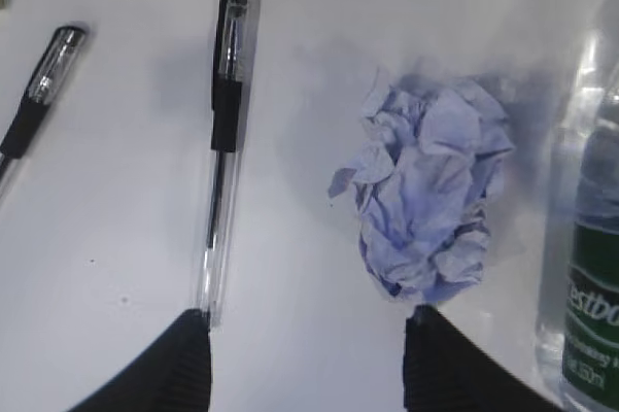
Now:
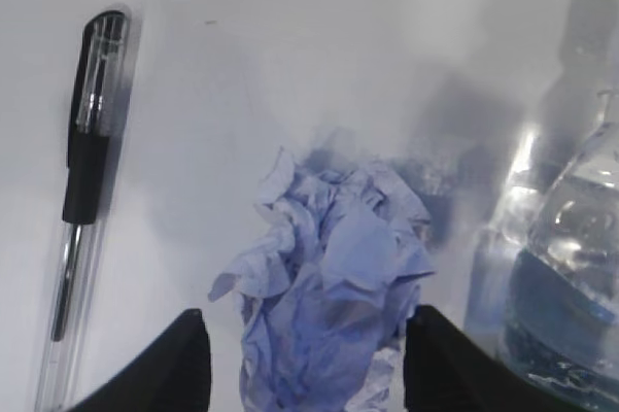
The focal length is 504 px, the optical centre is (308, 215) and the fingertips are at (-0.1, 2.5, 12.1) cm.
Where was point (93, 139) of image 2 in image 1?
[231, 84]
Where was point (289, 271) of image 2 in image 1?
[393, 159]
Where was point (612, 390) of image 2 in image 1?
out of view
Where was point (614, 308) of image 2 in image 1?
out of view
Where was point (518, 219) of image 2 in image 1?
[589, 116]
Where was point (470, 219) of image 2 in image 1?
[545, 120]
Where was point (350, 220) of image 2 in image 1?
[440, 102]
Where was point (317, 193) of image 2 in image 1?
[410, 105]
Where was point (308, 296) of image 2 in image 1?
[410, 169]
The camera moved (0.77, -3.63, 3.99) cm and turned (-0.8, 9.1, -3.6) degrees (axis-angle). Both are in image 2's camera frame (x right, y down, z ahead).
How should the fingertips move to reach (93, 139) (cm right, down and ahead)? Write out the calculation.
Match in image 1: (231, 84)
Lens distortion: small
Without the rotation = (231, 84) rotated by (0.8, -9.1, 3.6) degrees = (155, 64)
Parallax in y = 64 - 139 = -75 px
Pixels from centre = 64 - 215 = -151 px
Depth = (focal length · move down - pixels from centre · move ahead) / parallax = (504 · (-3.63) - (-151) · 3.99) / (-75) = (-1829.52 - (-602.49)) / (-75) = -1227.03 / (-75) = 16.4 cm
Right of the camera = (x - centre x) · depth / focal length = (93 - 308) · 16.4 / 504 = -7.0 cm
Down from the camera = (y - centre y) · depth / focal length = (139 - 215) · 16.4 / 504 = -2.5 cm
Offset = (right, down, depth) - fingertips = (-7.0, -2.5, 16.4) - (-0.1, 2.5, 12.1) = (-6.9, -5.0, 4.3) cm
If I closed now, would that point be between the fingertips? no
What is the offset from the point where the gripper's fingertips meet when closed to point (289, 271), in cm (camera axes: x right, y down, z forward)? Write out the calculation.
Match in image 1: (393, 159)
Lens distortion: small
Without the rotation = (393, 159) rotated by (0.8, -9.1, 3.6) degrees = (316, 156)
Parallax in y = 156 - 271 = -115 px
Pixels from centre = 156 - 215 = -59 px
Depth = (focal length · move down - pixels from centre · move ahead) / parallax = (504 · (-3.63) - (-59) · 3.99) / (-115) = (-1829.52 - (-235.41)) / (-115) = -1594.11 / (-115) = 13.9 cm
Right of the camera = (x - centre x) · depth / focal length = (289 - 308) · 13.9 / 504 = -0.5 cm
Down from the camera = (y - centre y) · depth / focal length = (271 - 215) · 13.9 / 504 = 1.5 cm
Offset = (right, down, depth) - fingertips = (-0.5, 1.5, 13.9) - (-0.1, 2.5, 12.1) = (-0.4, -1.0, 1.8) cm
If I closed now, would that point be between the fingertips? no
